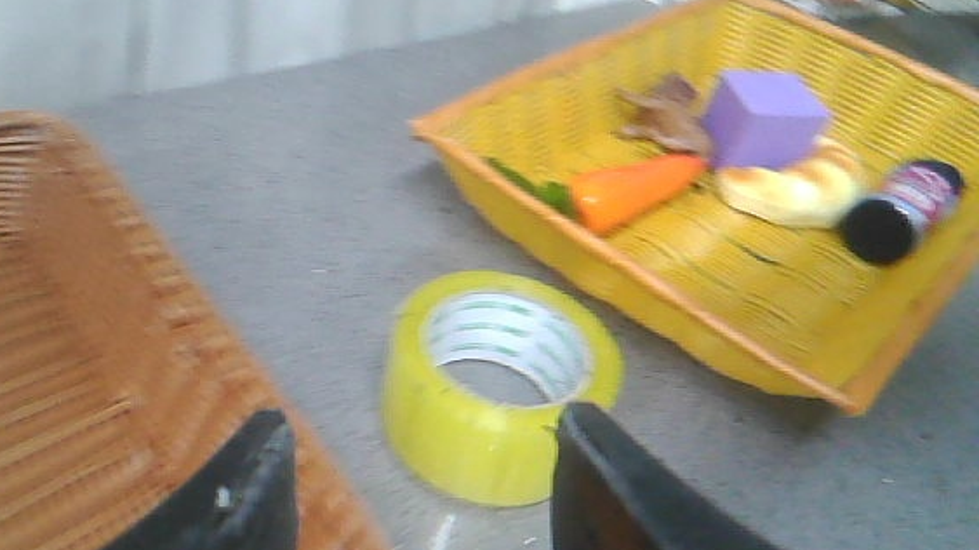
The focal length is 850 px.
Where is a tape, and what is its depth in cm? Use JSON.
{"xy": [475, 446], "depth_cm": 37.5}
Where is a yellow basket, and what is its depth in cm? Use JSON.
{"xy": [767, 301], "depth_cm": 53.9}
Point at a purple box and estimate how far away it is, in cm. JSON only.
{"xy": [764, 119], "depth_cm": 58.9}
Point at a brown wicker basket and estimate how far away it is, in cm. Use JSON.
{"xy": [58, 376], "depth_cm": 39.5}
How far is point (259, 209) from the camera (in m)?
0.529
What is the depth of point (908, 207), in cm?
55.2
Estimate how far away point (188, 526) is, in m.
0.079
